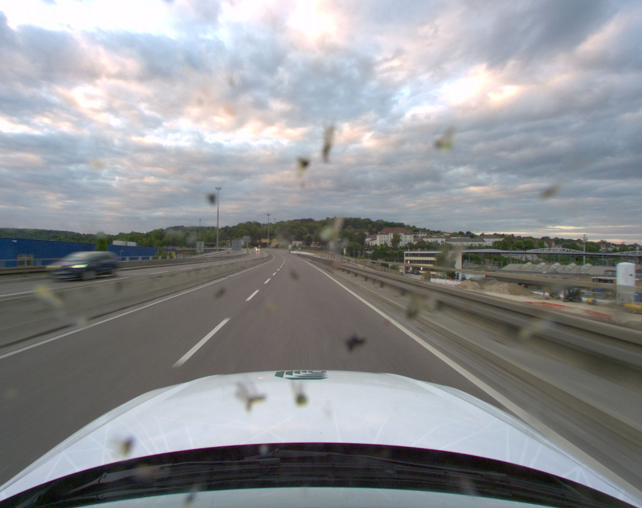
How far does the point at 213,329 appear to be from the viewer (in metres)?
6.29

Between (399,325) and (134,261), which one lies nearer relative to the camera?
(399,325)

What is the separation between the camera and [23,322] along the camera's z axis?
607 cm

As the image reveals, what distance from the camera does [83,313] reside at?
24.5 feet

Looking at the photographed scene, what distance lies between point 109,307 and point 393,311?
7704 millimetres

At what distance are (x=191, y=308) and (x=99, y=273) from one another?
12.2 meters

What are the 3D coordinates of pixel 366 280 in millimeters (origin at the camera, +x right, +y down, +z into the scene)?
(2073, 1216, 14962)

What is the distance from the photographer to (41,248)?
60.3m

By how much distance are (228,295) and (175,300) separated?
1.99 meters

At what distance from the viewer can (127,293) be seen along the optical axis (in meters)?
10.1

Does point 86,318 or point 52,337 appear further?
point 86,318

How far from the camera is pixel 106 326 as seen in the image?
257 inches

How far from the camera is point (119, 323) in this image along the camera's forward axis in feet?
22.3

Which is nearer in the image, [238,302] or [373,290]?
[238,302]

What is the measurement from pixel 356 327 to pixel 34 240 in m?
77.3

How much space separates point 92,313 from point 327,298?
268 inches

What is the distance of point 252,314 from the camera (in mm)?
7828

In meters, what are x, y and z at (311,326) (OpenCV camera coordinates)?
(-0.21, 1.49, 6.62)

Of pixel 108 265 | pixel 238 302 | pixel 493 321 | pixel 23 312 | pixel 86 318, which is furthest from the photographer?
pixel 108 265

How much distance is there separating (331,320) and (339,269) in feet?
55.0

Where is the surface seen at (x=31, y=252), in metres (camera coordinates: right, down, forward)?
(-56.41, -0.28, 57.17)

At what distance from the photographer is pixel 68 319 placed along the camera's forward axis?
6.72 metres

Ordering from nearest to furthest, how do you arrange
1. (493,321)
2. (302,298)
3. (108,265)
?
(493,321)
(302,298)
(108,265)
